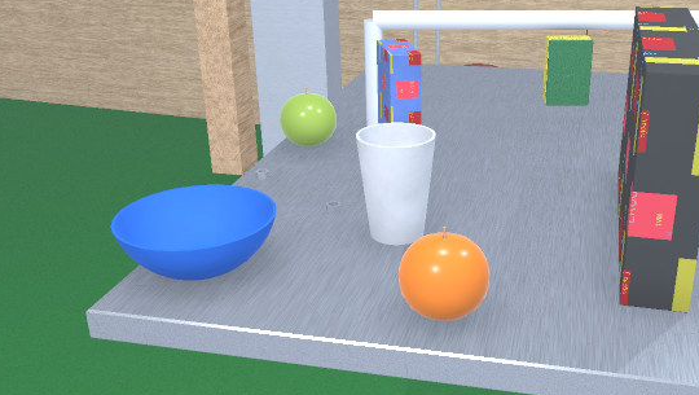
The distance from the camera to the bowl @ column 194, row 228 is 0.813 metres.
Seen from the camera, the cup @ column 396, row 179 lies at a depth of 0.754 metres.
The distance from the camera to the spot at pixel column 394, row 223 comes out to 0.779 metres.
